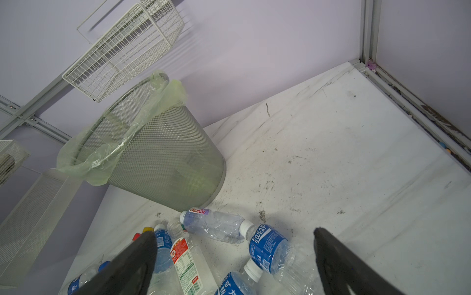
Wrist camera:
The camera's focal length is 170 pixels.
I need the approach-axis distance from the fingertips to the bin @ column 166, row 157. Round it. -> 22 cm forward.
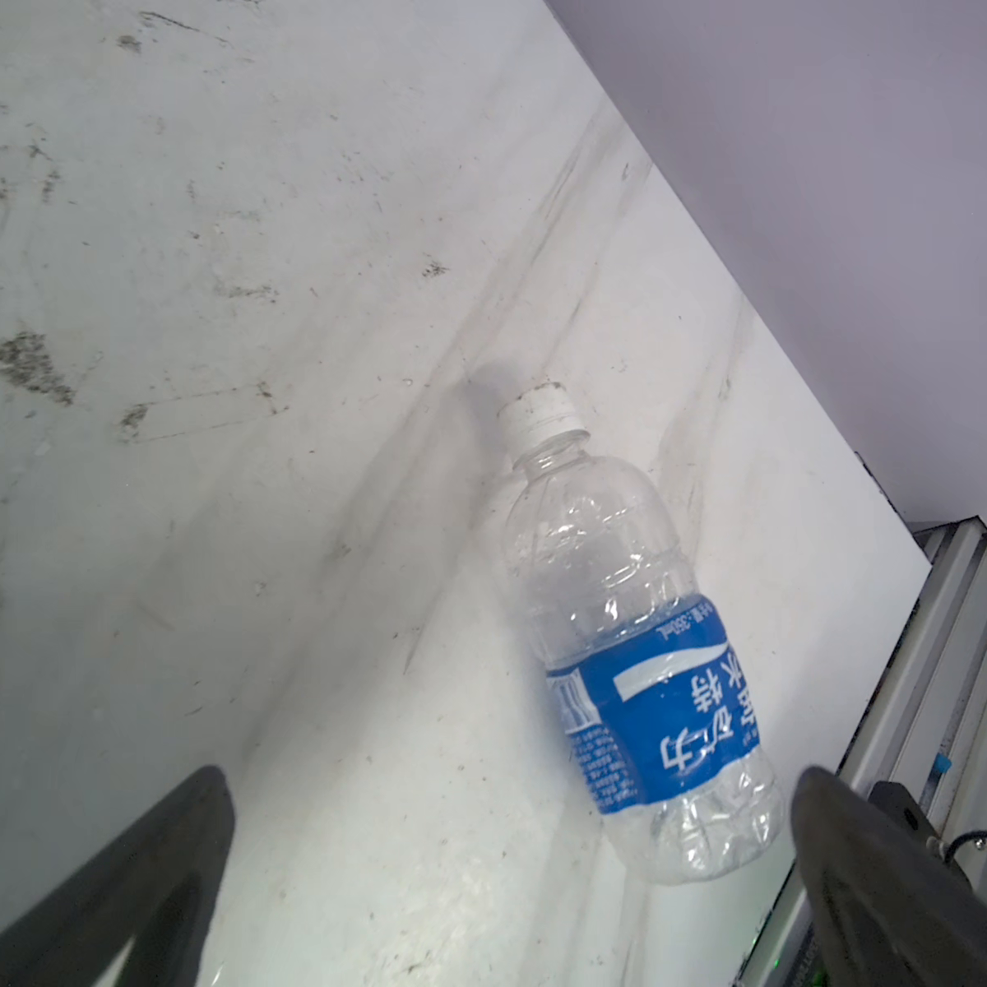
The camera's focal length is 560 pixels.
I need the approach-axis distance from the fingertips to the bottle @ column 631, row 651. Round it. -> 8 cm forward.
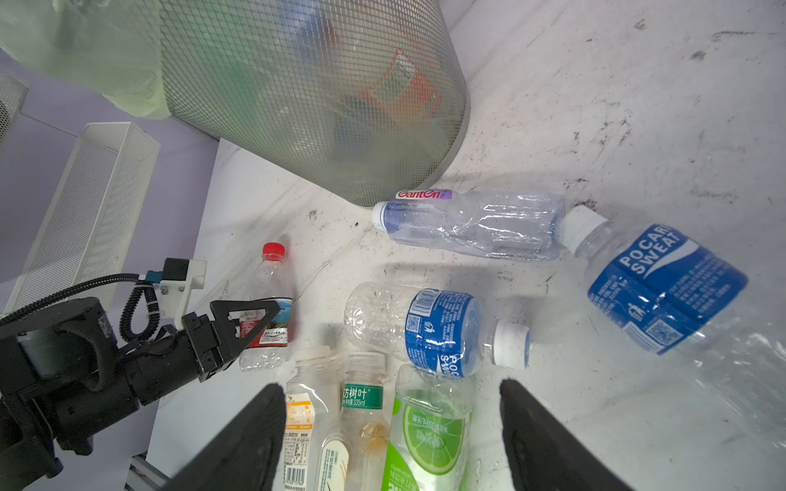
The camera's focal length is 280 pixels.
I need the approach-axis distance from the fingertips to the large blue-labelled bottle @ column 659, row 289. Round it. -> 6 cm forward.
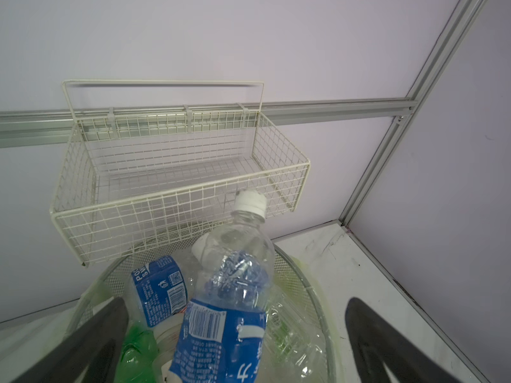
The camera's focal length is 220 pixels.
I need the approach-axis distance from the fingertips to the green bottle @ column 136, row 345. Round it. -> 9 cm forward.
